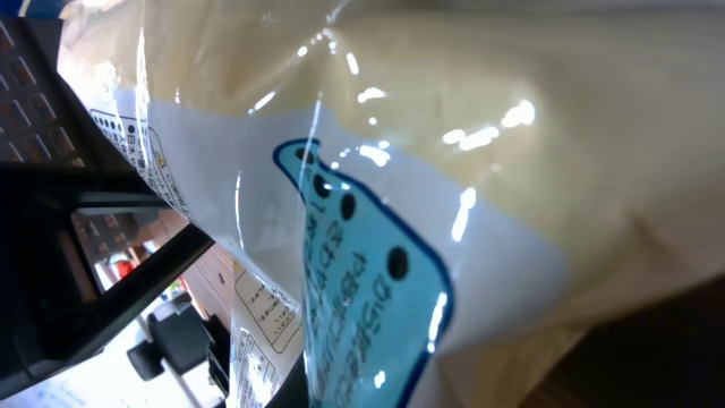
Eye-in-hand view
Does the camera see the spot at pixel (65, 149) at a greater distance than the spot at pixel (121, 229)? -> no
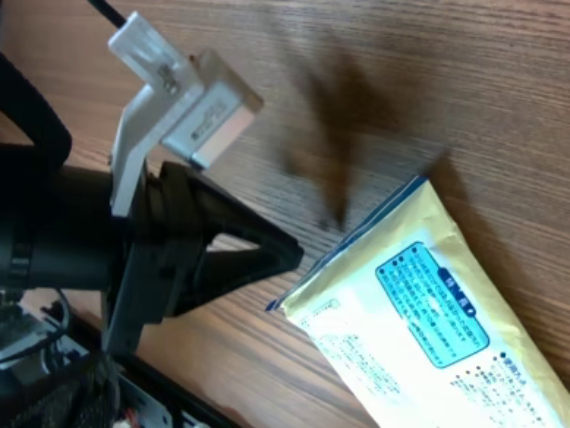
Does the camera see the spot at pixel (515, 203) at a greater distance than the spot at pixel (101, 44)? -> no
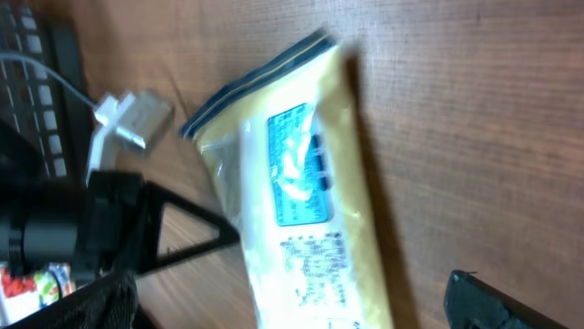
Does the camera see the spot at pixel (108, 203) at a greater distance than the spot at pixel (459, 197)? -> yes
